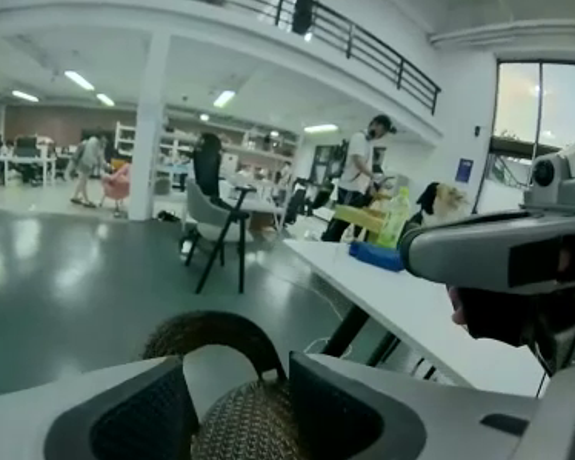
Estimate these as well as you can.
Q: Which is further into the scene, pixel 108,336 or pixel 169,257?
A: pixel 169,257
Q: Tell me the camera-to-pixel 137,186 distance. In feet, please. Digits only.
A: 7.8
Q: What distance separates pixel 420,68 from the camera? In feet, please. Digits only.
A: 14.0
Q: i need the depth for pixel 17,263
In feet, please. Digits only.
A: 3.3
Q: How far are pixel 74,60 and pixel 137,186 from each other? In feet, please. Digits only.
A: 10.7
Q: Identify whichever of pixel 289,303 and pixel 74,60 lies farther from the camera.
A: pixel 74,60
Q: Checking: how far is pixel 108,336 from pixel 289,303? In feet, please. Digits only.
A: 4.1
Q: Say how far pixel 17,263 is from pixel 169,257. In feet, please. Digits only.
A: 4.3
